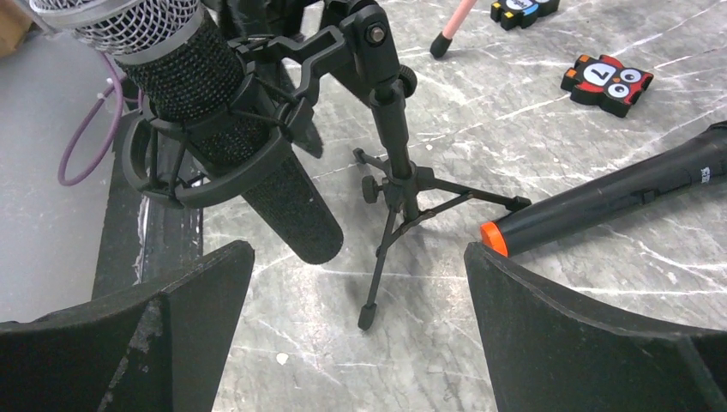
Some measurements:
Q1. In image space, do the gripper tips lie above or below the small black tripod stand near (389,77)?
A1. The gripper tips appear below the small black tripod stand near (389,77) in the photo.

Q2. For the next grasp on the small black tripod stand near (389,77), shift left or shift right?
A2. I'm going with right.

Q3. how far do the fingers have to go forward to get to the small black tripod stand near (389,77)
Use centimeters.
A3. Something like 9.3 centimeters.

